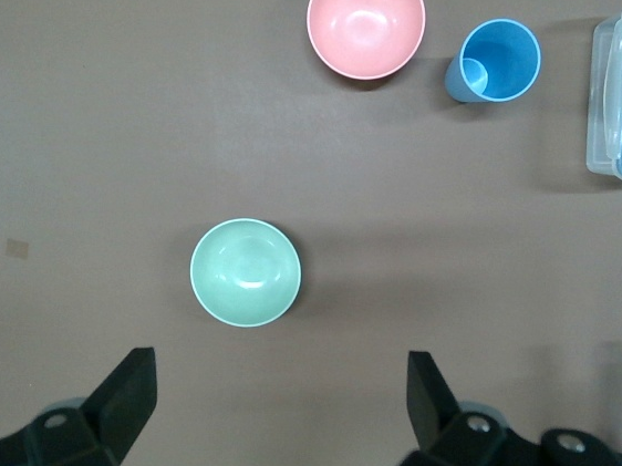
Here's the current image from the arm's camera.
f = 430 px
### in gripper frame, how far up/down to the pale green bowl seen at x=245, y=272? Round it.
8 centimetres down.

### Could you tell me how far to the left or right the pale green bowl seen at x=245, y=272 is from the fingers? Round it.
8 centimetres left.

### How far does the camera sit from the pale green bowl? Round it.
57 centimetres.

